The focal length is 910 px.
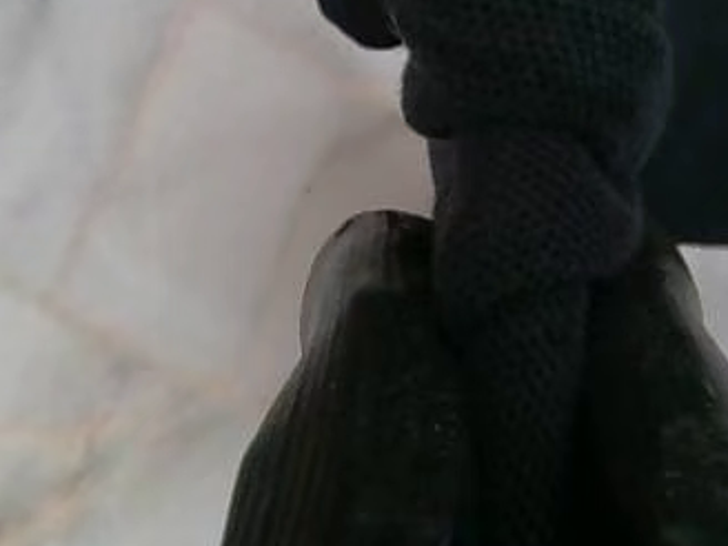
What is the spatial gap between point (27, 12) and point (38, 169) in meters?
0.130

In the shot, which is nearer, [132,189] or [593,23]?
[593,23]

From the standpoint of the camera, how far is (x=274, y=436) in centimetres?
6.5

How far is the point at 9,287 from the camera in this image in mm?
694

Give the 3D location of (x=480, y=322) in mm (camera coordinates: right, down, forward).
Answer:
(8, 3, 64)

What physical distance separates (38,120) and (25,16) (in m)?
0.089

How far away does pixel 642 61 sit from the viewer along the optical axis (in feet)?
0.212

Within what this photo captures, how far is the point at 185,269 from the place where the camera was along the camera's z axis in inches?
26.89

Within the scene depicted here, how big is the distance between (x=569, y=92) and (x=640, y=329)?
0.058ft

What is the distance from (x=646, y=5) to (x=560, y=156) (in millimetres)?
13

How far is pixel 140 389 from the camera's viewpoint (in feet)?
2.235

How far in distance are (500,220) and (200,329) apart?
63.0cm

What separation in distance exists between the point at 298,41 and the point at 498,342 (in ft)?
2.136

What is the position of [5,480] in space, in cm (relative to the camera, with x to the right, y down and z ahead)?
(-25.7, 14.9, 68.5)

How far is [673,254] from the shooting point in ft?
0.245

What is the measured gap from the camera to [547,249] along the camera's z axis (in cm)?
6.4

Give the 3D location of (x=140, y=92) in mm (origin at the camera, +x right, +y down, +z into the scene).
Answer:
(-170, -140, 694)

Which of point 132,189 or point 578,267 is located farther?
point 132,189

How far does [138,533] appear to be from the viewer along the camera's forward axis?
0.676 metres

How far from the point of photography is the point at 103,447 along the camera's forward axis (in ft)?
2.235

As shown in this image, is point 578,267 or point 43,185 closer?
point 578,267
